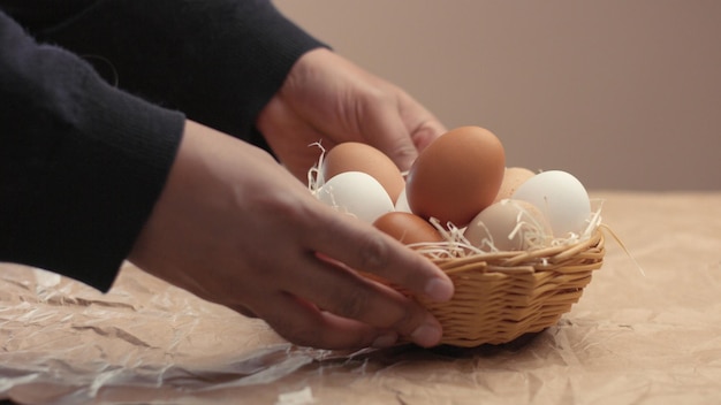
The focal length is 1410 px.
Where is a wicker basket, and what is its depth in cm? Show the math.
Position in the image: (513, 291)
Opposite edges: (439, 319), (602, 257)
Size in pixels = sqrt((602 - 439)**2 + (319 - 257)**2) = 174 px
Physical size ~ 8.6 cm
Depth = focal length * physical size / size in pixels = 1410 * 8.6 / 174 = 69.7 cm
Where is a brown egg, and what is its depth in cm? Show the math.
Position in the image: (456, 175)
Opposite edges: (416, 214), (498, 138)
Size in pixels = sqrt((498 - 416)**2 + (214 - 138)**2) = 112 px
Physical size ~ 5.8 cm
Depth = focal length * physical size / size in pixels = 1410 * 5.8 / 112 = 73.0 cm
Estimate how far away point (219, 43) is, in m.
0.943
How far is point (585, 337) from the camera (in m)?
0.760
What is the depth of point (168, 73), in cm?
95.8
